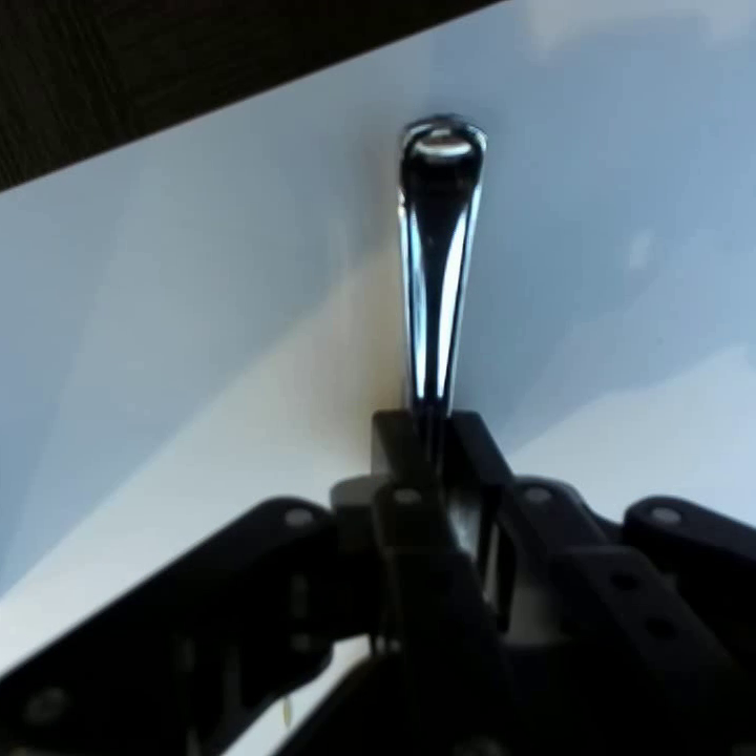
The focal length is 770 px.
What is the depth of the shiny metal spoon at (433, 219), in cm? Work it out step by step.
Real size ≈ 6.1 cm
Opposite edges: (410, 410), (447, 115)
Size in the image = √((447 - 410)² + (410 - 115)²) = 297 px
Depth = focal length · real size / size in the image = 770 · 6.1 / 297 = 15.8 cm
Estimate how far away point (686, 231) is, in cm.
16.1
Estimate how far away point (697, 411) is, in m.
0.172
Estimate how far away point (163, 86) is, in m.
0.740
